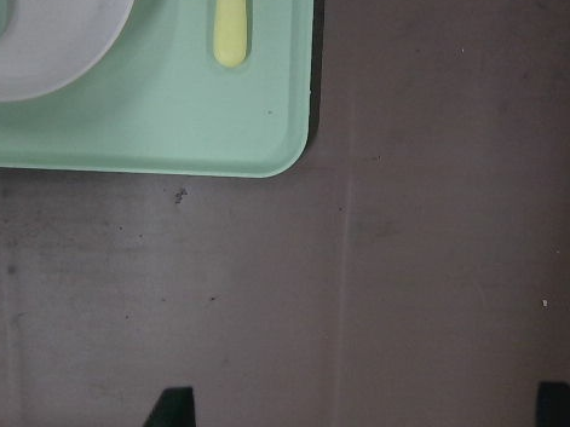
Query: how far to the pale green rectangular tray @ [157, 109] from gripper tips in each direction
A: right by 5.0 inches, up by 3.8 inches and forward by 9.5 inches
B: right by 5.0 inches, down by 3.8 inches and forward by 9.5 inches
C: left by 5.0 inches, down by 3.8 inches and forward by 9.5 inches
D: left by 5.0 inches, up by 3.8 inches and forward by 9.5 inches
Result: D: left by 5.0 inches, up by 3.8 inches and forward by 9.5 inches
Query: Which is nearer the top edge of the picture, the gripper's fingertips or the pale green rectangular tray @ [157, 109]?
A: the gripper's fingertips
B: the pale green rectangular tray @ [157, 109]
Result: B: the pale green rectangular tray @ [157, 109]
